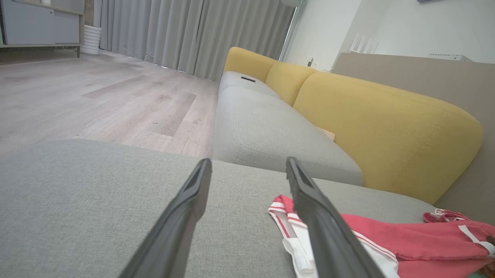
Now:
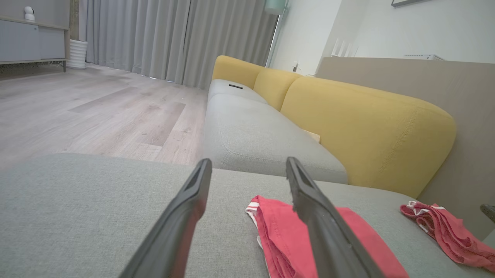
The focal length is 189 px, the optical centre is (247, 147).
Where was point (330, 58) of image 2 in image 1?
[348, 54]
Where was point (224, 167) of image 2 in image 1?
[237, 162]
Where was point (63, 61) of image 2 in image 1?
[77, 47]
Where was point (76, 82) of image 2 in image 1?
[89, 68]
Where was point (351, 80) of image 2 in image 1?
[369, 78]
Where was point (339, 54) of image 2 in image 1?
[358, 50]
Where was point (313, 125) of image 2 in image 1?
[327, 122]
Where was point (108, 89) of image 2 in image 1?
[120, 76]
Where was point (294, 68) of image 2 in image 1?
[308, 63]
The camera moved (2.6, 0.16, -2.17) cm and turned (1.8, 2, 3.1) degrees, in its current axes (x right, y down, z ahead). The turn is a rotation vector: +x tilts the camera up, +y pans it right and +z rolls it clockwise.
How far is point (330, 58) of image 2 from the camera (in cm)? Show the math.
Same point in image 1: (348, 54)
Lens distortion: small
Corrected for the turn = (348, 54) rotated by (-1.8, -2, -3.1) degrees = (333, 58)
Shift in x = 333 - 330 = 3 px, too small to triangulate
Estimated depth ≈ 168.8 cm
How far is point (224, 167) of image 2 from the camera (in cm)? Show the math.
Same point in image 1: (237, 162)
Lens distortion: small
Corrected for the turn = (237, 162) rotated by (-1.8, -2, -3.1) degrees = (231, 169)
Shift in x = 231 - 224 = 7 px, too small to triangulate
Estimated depth ≈ 63.4 cm
